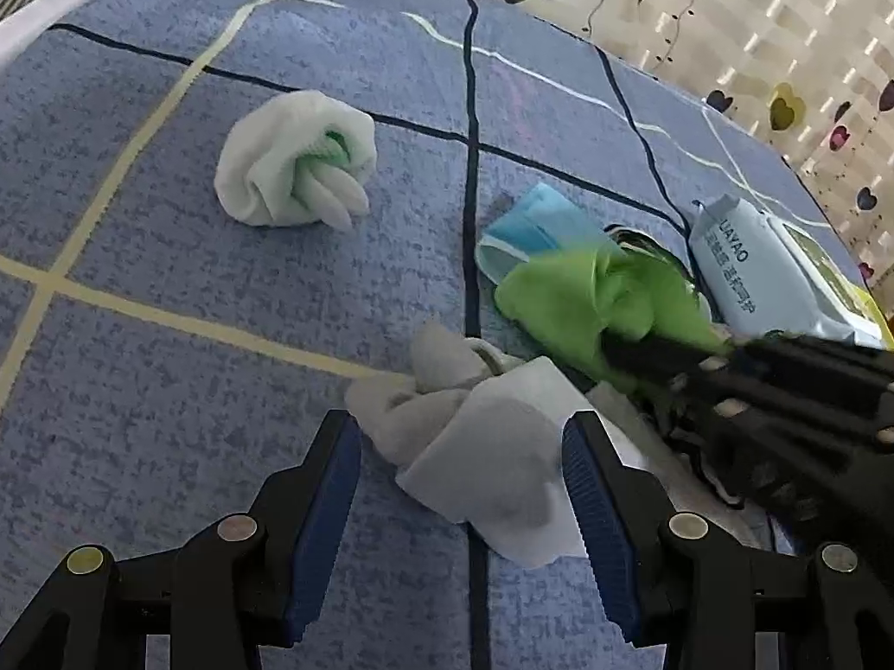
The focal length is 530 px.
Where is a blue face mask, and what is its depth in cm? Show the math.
Position in the image: (544, 222)
Opposite edges: (476, 246), (584, 212)
Size in pixels = √((584 - 476)² + (246 - 212)²) = 113 px
Physical size ≈ 5.3 cm
Distance from the camera = focal length × physical size / size in pixels = 530 × 5.3 / 113 = 24.9 cm
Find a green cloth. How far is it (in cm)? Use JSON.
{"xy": [563, 296], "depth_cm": 19.1}
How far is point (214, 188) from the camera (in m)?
0.21
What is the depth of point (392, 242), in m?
0.23
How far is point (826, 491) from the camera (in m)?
0.09
